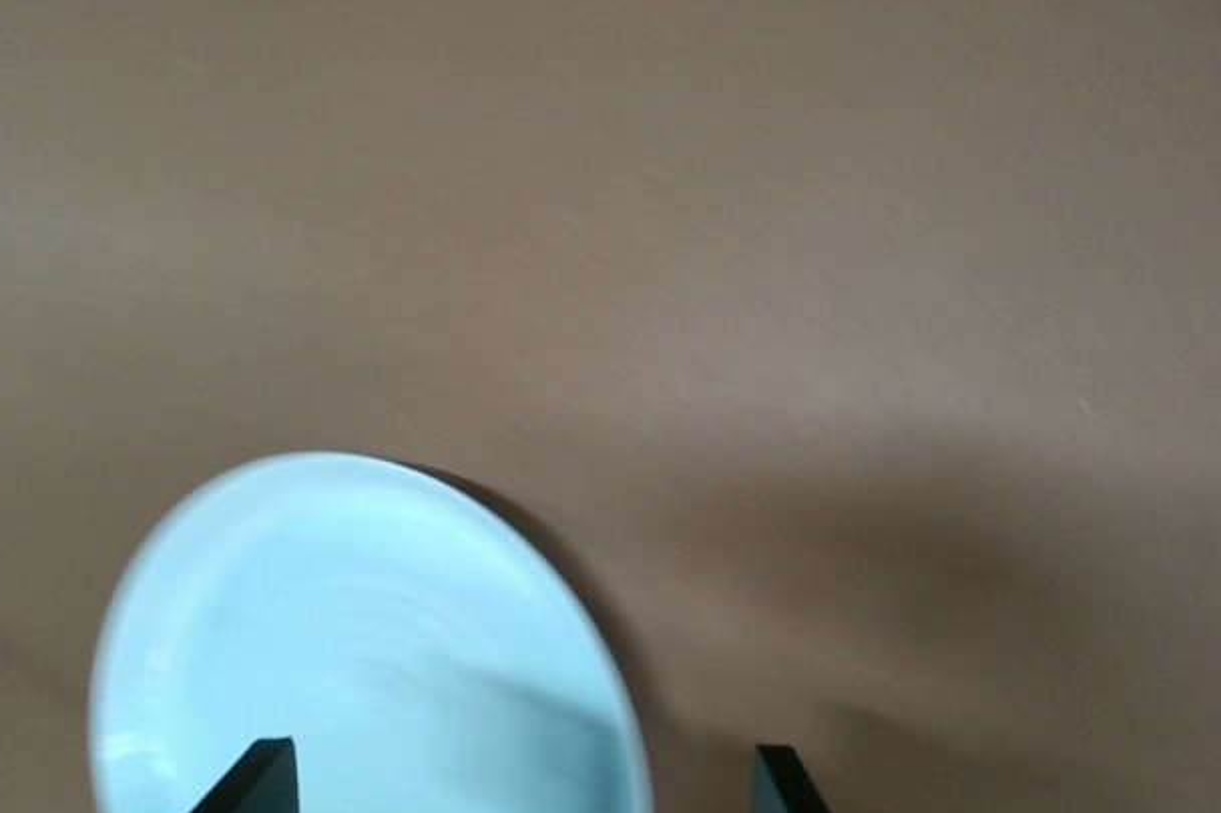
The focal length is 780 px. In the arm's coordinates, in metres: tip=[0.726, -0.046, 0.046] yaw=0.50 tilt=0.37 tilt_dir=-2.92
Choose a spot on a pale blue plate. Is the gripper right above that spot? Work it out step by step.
Pale blue plate: pixel (334, 603)
Where the gripper would land: (590, 711)
Error right in the image: about -0.084 m
Error up in the image: about 0.023 m
Image right, in the arm's axes = (cos(yaw), sin(yaw)) = (cos(0.50), sin(0.50)) = (0.878, 0.479)
Image up, in the arm's axes = (-sin(yaw), cos(yaw)) = (-0.479, 0.878)
Move = error right * image right + error up * image up = -0.084 * (0.878, 0.479) + 0.023 * (-0.479, 0.878) = (-0.085, -0.020) m
New position = tip + move = (0.726, -0.046) + (-0.085, -0.020) = (0.641, -0.066) m
Length of the move = sqrt((-0.085)^2 + (-0.020)^2) = 0.087 m
Lined up (within 0.02 m)? 0.087 >= 0.02, so no
